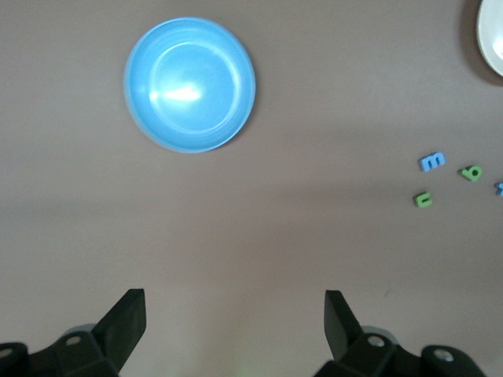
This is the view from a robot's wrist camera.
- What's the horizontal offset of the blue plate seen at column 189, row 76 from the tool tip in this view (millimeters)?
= left by 93
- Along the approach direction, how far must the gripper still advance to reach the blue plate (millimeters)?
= 341
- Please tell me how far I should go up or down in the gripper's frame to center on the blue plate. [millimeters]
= up by 218
